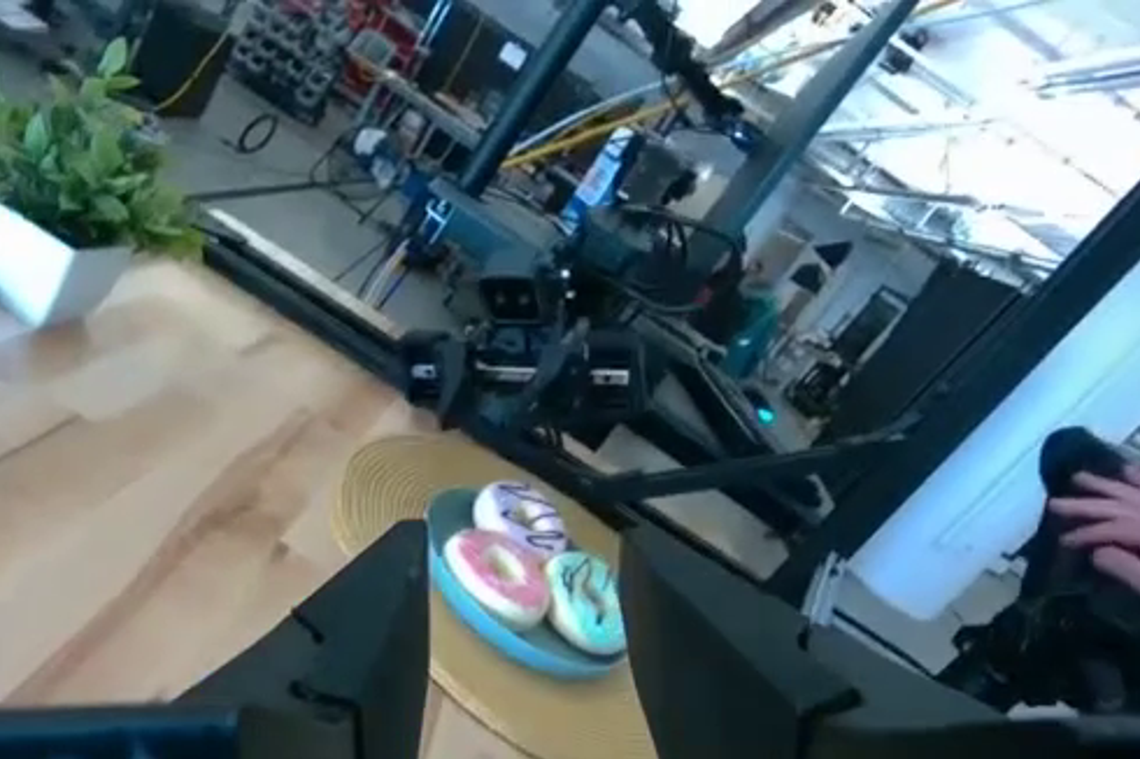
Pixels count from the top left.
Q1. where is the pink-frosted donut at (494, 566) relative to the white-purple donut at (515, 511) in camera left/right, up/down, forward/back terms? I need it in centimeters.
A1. 1.8cm to the left, 3.0cm down, 5.9cm back.

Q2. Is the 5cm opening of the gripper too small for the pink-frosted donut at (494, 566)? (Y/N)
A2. Y.

